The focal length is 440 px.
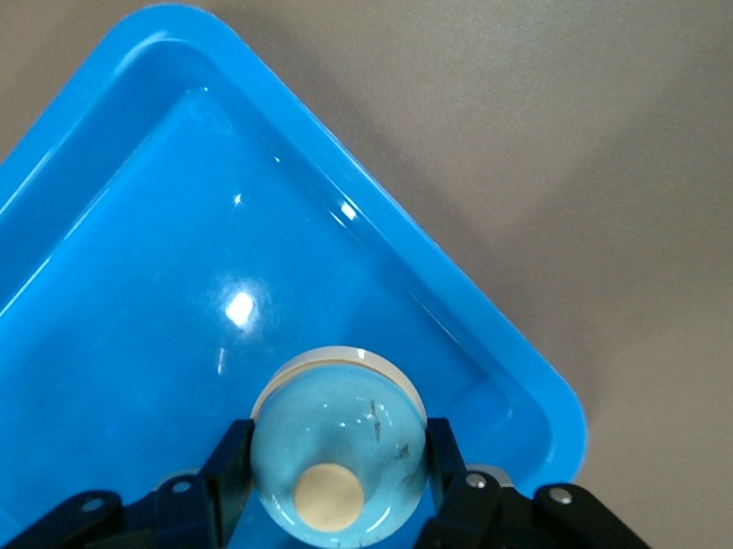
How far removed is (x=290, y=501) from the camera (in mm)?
126

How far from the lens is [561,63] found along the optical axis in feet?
0.628

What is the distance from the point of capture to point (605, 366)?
0.210 m

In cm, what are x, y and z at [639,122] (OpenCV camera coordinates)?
(11.9, -6.7, 19.2)

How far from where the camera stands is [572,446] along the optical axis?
18.5cm

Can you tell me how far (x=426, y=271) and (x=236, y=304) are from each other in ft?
0.320

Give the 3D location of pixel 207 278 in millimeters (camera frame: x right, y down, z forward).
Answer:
(-79, 1, 217)

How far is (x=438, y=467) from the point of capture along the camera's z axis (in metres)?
0.125

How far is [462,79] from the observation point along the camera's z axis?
196mm

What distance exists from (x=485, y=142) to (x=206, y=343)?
0.165 metres

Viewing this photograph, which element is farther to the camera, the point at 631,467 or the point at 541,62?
the point at 631,467

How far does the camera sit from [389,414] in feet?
0.428

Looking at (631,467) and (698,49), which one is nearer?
(698,49)

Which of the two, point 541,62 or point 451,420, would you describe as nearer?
point 541,62

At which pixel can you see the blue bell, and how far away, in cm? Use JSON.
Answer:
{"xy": [338, 459], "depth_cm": 12.3}

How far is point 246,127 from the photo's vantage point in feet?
0.667

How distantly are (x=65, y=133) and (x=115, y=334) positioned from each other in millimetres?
100

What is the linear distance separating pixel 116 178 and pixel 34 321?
89 millimetres
